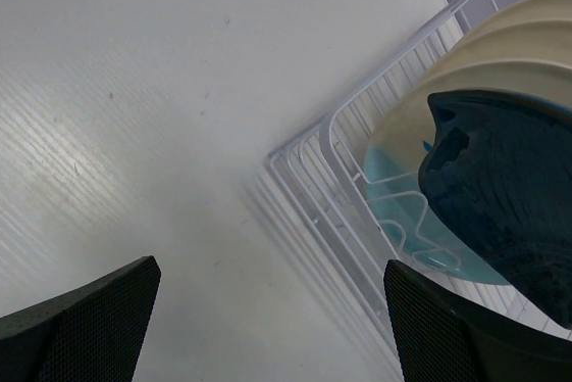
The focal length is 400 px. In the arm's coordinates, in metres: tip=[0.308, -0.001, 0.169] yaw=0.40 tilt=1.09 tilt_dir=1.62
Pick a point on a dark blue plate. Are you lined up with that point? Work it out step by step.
Dark blue plate: pixel (521, 205)
Where the gripper would land if it went straight down: (154, 261)
Error right in the image ≈ 0.179 m
Error up in the image ≈ 0.036 m
Image right, in the arm's axes = (cos(yaw), sin(yaw)) = (cos(0.40), sin(0.40)) = (0.921, 0.389)
Image up, in the arm's axes = (-sin(yaw), cos(yaw)) = (-0.389, 0.921)
Move = error right × image right + error up × image up = 0.179 × (0.921, 0.389) + 0.036 × (-0.389, 0.921) = (0.151, 0.103) m
Goal = tip + move = (0.308, -0.001) + (0.151, 0.103) = (0.459, 0.102) m
Distance to move = √(0.151² + 0.103²) = 0.183 m
Lined up (within 0.02 m)? 0.183 ≥ 0.02, so no
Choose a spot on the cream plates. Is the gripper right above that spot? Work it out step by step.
Cream plates: pixel (531, 42)
Where the gripper would land if it went straight down: (154, 261)
Error right in the image ≈ 0.224 m
Error up in the image ≈ 0.162 m
Image right, in the arm's axes = (cos(yaw), sin(yaw)) = (cos(0.40), sin(0.40)) = (0.921, 0.389)
Image up, in the arm's axes = (-sin(yaw), cos(yaw)) = (-0.389, 0.921)
Move = error right × image right + error up × image up = 0.224 × (0.921, 0.389) + 0.162 × (-0.389, 0.921) = (0.143, 0.236) m
Goal = tip + move = (0.308, -0.001) + (0.143, 0.236) = (0.451, 0.235) m
Distance to move = √(0.143² + 0.236²) = 0.276 m
Lined up (within 0.02 m)? 0.276 ≥ 0.02, so no
